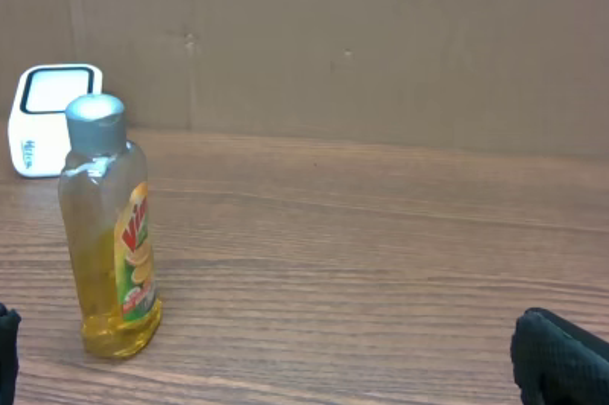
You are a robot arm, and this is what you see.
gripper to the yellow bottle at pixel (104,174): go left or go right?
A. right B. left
B.
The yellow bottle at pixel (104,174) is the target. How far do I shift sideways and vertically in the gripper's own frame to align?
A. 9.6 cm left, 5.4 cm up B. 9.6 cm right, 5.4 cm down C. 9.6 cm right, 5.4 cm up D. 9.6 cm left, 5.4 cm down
D.
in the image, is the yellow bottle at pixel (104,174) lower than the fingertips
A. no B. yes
A.
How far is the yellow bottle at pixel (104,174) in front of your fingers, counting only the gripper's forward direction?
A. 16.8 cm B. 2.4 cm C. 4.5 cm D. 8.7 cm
A.
